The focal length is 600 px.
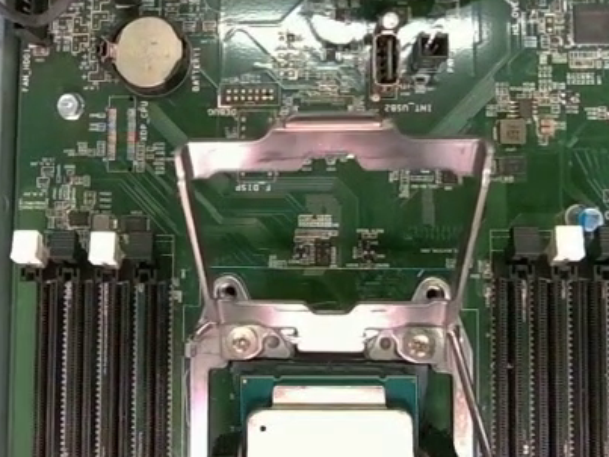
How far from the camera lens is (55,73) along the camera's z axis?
16.8cm

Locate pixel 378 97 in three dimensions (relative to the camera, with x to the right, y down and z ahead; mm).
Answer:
(20, -36, 165)

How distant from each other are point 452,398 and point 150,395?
0.266 ft

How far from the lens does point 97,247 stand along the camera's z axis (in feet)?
0.488

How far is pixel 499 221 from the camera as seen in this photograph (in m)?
0.163

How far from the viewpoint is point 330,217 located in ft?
0.541

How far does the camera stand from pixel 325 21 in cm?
16.6

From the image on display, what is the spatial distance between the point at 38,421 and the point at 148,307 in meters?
0.044

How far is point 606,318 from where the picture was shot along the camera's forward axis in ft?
0.515

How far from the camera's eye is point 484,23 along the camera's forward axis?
0.164 metres

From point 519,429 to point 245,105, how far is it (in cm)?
11.3

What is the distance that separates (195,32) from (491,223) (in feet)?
0.321

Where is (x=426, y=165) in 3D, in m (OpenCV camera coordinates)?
(0.033, -0.017, 0.163)

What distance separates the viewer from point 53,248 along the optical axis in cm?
15.0
